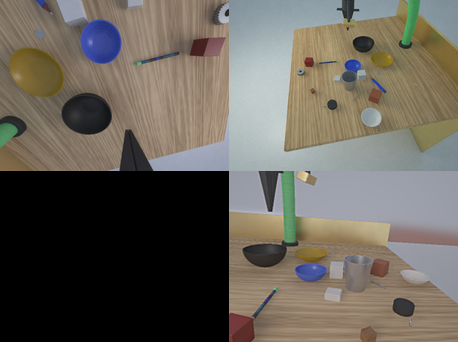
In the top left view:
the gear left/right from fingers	Right: 259 mm.
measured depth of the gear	234 mm.
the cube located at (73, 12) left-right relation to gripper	Left.
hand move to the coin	Left: 213 mm, then up: 133 mm, then forward: 198 mm.
